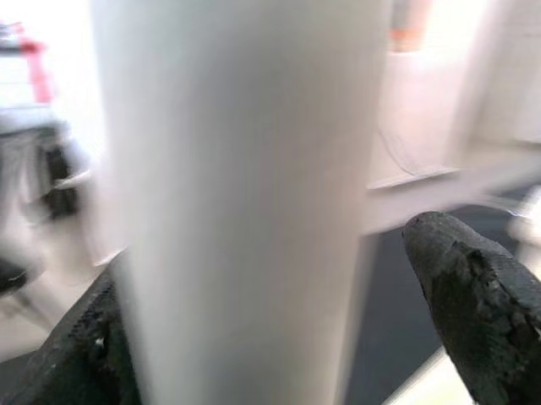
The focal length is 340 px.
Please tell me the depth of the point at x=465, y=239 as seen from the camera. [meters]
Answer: 0.075
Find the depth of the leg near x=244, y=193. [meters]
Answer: 0.048
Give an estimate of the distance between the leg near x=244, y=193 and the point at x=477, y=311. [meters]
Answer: 0.052
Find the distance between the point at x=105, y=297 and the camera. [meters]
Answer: 0.063
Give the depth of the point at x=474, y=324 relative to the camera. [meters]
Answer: 0.066
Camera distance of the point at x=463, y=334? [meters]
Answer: 0.069
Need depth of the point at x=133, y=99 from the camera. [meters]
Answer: 0.048
